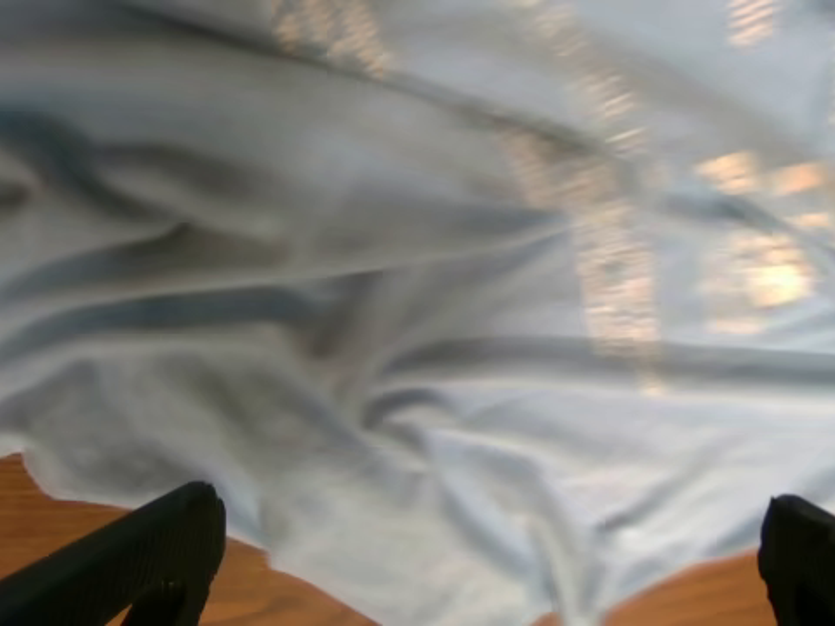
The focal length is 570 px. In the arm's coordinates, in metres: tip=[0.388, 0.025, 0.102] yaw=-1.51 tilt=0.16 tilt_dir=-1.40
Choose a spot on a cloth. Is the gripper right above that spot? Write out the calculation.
Cloth: pixel (522, 277)
Spot straight below the gripper: (442, 279)
Error right in the image ≈ 0.028 m
Error up in the image ≈ -0.001 m
Image right, in the arm's axes = (cos(yaw), sin(yaw)) = (cos(-1.51), sin(-1.51)) = (0.061, -0.998)
Image up, in the arm's axes = (-sin(yaw), cos(yaw)) = (0.998, 0.061)
Move = error right · image right + error up · image up = 0.028 · (0.061, -0.998) + (-0.001) · (0.998, 0.061) = (0.001, -0.028) m
New position = tip + move = (0.388, 0.025) + (0.001, -0.028) = (0.389, -0.003) m
Distance to move = √(0.001² + (-0.028)²) = 0.028 m
Lined up (within 0.02 m)? 0.028 ≥ 0.02, so no
